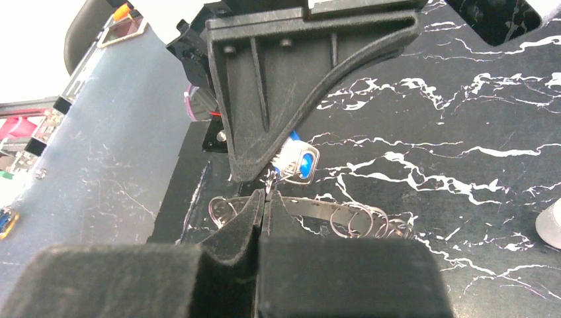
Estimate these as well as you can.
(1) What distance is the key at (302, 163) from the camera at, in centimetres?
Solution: 16.4 centimetres
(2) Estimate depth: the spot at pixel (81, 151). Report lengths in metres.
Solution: 0.547 metres
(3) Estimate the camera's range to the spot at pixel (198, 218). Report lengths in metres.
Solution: 0.377 metres
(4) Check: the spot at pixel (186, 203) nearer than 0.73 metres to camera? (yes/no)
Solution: yes
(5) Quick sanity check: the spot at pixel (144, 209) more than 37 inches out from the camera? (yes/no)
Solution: no
